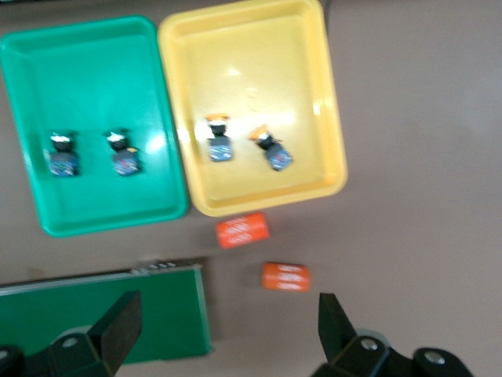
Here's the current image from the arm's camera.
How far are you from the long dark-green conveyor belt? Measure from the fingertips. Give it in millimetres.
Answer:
Approx. 382 mm
